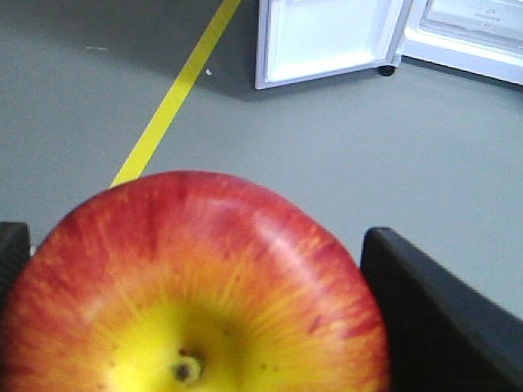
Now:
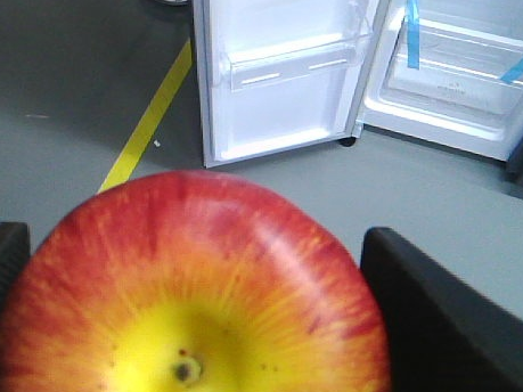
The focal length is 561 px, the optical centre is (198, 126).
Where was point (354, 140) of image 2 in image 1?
[394, 70]
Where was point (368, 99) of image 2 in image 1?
[408, 29]
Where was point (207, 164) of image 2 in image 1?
[259, 86]
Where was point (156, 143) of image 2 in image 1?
[208, 71]
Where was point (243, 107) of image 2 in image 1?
[297, 26]
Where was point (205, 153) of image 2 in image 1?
[257, 75]
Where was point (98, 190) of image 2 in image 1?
[156, 111]
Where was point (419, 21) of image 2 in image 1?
out of view
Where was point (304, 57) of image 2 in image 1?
out of view
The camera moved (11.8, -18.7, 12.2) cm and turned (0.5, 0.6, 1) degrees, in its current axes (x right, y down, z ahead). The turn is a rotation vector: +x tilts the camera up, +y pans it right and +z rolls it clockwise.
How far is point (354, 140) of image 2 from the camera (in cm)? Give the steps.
In image 1: (394, 70)
Lens distortion: small
With the camera's turn undone = (394, 70) rotated by (-0.5, -0.6, -1) degrees = (386, 72)
Parallax in y = 72 - 140 = -68 px
Pixels from centre = 72 - 126 = -54 px
Depth = (focal length * move down - pixels from centre * move ahead) / parallax = (561 * (-18.7) - (-54) * 12.2) / (-68) = (-10490.7 - (-658.8)) / (-68) = -9831.9 / (-68) = 144.6 cm
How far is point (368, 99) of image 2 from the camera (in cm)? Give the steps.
In image 1: (408, 29)
Lens distortion: small
With the camera's turn undone = (408, 29) rotated by (-0.5, -0.6, -1) degrees = (399, 31)
Parallax in y = 31 - 99 = -68 px
Pixels from centre = 31 - 126 = -95 px
Depth = (focal length * move down - pixels from centre * move ahead) / parallax = (561 * (-18.7) - (-95) * 12.2) / (-68) = (-10490.7 - (-1159)) / (-68) = -9331.7 / (-68) = 137.2 cm
